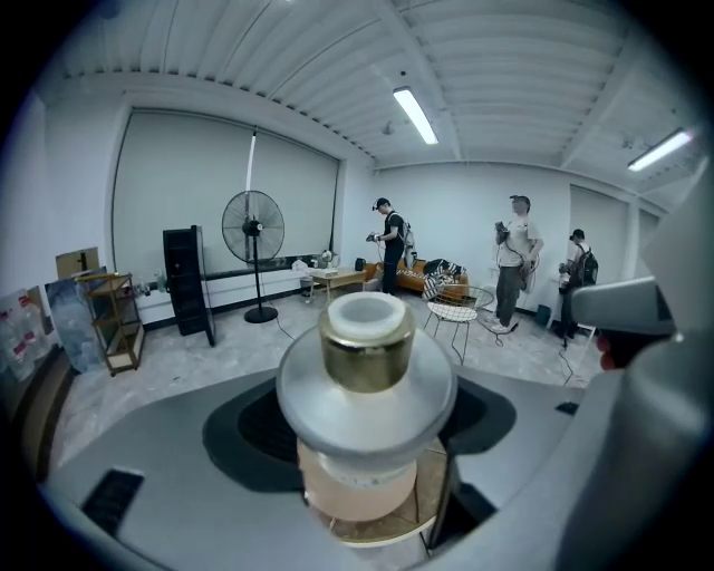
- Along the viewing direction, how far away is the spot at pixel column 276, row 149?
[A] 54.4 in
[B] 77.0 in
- B
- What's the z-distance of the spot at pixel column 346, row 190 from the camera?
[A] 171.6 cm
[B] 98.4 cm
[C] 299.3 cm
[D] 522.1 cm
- C
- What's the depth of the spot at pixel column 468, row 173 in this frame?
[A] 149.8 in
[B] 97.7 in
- B
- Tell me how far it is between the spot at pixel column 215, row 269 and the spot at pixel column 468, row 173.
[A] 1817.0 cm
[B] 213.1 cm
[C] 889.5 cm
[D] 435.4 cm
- D
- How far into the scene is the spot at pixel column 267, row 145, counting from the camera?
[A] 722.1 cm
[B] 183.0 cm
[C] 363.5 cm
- B
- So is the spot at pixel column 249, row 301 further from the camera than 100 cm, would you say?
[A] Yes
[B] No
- A
